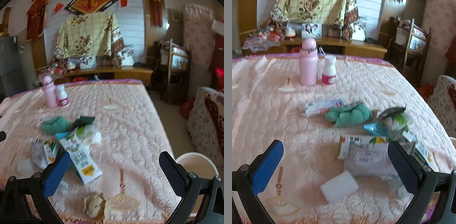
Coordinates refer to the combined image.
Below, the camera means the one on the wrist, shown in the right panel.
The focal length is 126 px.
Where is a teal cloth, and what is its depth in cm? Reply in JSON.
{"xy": [349, 115], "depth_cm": 29.8}
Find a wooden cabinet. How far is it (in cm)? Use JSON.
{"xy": [337, 44], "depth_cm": 133.0}
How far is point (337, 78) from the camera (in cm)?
51.3
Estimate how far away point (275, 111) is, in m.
0.330
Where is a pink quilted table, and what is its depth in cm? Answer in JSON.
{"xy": [235, 117], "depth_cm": 28.6}
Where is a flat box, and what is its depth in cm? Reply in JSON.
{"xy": [323, 106], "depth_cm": 33.9}
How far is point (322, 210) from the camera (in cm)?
16.0
